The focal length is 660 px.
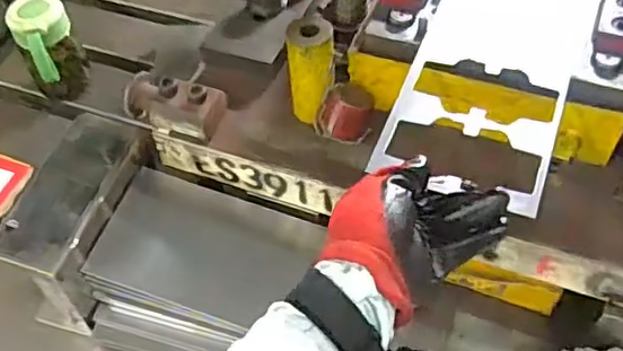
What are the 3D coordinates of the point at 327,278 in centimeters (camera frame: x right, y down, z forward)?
(0.9, 5.8, 37.1)

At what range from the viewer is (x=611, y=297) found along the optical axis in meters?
0.540

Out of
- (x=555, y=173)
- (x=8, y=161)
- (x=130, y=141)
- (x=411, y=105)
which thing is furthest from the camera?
(x=8, y=161)

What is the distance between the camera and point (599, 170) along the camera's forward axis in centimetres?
56.9

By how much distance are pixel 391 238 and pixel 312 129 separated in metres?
0.244

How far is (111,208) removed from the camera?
1.982ft

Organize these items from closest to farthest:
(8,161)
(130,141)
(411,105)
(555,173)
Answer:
(411,105) → (555,173) → (130,141) → (8,161)

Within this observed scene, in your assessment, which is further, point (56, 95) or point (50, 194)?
point (56, 95)

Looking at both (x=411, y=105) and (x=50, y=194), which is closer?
(x=411, y=105)

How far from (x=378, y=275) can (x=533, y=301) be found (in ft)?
0.967

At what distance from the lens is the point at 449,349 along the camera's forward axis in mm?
620

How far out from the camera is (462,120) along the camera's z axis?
50.2cm

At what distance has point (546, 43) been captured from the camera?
555mm

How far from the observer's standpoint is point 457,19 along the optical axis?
577mm

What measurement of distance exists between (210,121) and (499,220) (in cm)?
28.2

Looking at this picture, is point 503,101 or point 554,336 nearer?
point 503,101

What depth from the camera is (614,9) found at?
560mm

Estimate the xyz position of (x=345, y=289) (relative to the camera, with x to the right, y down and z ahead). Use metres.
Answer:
(0.019, 0.063, 0.367)

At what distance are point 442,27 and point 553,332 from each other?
0.307 metres

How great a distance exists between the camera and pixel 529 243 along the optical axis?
1.797ft

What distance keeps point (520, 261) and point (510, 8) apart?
8.66 inches

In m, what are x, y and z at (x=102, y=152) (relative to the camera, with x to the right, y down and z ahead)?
(-0.198, -0.021, 0.622)

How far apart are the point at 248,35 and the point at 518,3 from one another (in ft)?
0.845
